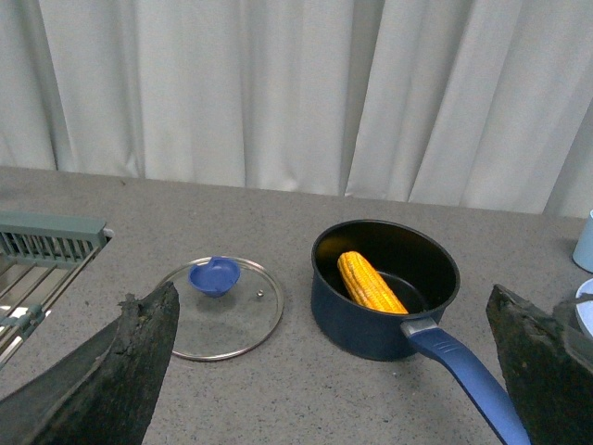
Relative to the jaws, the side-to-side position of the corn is 7.4 centimeters to the right.
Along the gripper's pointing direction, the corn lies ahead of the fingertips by 26.2 centimeters.
